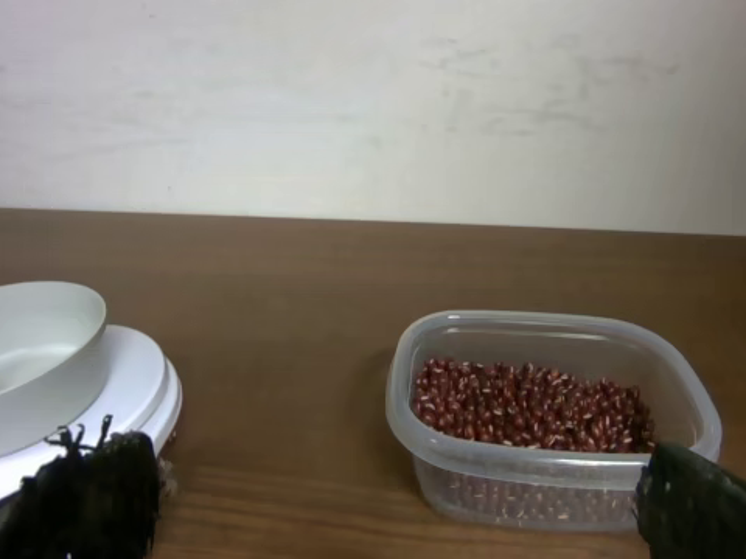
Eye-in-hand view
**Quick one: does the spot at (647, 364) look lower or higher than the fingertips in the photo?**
In the photo, the spot at (647, 364) appears higher than the fingertips.

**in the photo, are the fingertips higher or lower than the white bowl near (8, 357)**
The fingertips are lower in the photo.

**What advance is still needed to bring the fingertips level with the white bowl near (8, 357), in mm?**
That'd be 197 mm.

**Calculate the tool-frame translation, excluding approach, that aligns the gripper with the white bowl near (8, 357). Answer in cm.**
Go 25.7 cm left and 10.9 cm down.

